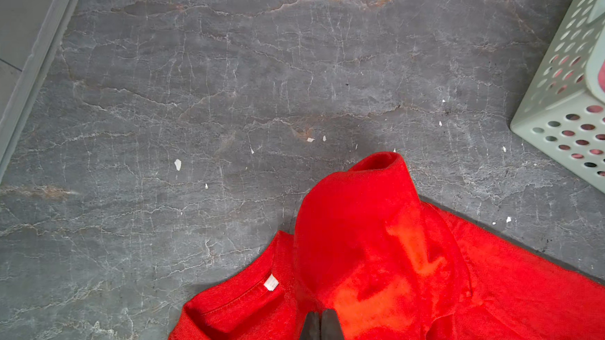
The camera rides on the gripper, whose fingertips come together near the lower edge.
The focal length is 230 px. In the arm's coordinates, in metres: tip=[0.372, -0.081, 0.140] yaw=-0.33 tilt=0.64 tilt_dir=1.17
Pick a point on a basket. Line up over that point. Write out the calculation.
Basket: pixel (570, 120)
Where the gripper would land: (312, 278)
Gap right in the picture ≈ 0.218 m
Gap up in the picture ≈ 0.125 m
Picture right, in the arm's axes = (cos(yaw), sin(yaw)) = (cos(-0.33), sin(-0.33)) = (0.946, -0.324)
Picture up, in the arm's axes = (-sin(yaw), cos(yaw)) = (0.324, 0.946)
Move = gap right · picture right + gap up · picture up = 0.218 · (0.946, -0.324) + 0.125 · (0.324, 0.946) = (0.247, 0.048) m
Target = tip + move = (0.372, -0.081) + (0.247, 0.048) = (0.619, -0.033) m
Distance to move = √(0.247² + 0.048²) = 0.252 m
Lined up before the move (within 0.02 m)? 0.252 ≥ 0.02, so no
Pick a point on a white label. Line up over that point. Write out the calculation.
White label: pixel (272, 281)
Where the gripper would land: (312, 278)
Gap right in the picture ≈ -0.035 m
Gap up in the picture ≈ -0.002 m
Picture right, in the arm's axes = (cos(yaw), sin(yaw)) = (cos(-0.33), sin(-0.33)) = (0.946, -0.324)
Picture up, in the arm's axes = (-sin(yaw), cos(yaw)) = (0.324, 0.946)
Move = gap right · picture right + gap up · picture up = -0.035 · (0.946, -0.324) + (-0.002) · (0.324, 0.946) = (-0.034, 0.009) m
Target = tip + move = (0.372, -0.081) + (-0.034, 0.009) = (0.338, -0.072) m
Distance to move = √((-0.034)² + 0.009²) = 0.035 m
Lined up before the move (within 0.02 m)? 0.035 ≥ 0.02, so no
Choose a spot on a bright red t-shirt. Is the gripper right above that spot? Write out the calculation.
Bright red t-shirt: pixel (478, 329)
Where the gripper would land: (312, 278)
Gap right in the picture ≈ 0.156 m
Gap up in the picture ≈ -0.046 m
Picture right, in the arm's axes = (cos(yaw), sin(yaw)) = (cos(-0.33), sin(-0.33)) = (0.946, -0.324)
Picture up, in the arm's axes = (-sin(yaw), cos(yaw)) = (0.324, 0.946)
Move = gap right · picture right + gap up · picture up = 0.156 · (0.946, -0.324) + (-0.046) · (0.324, 0.946) = (0.133, -0.094) m
Target = tip + move = (0.372, -0.081) + (0.133, -0.094) = (0.505, -0.175) m
Distance to move = √(0.133² + (-0.094)²) = 0.163 m
Lined up (within 0.02 m)? 0.163 ≥ 0.02, so no
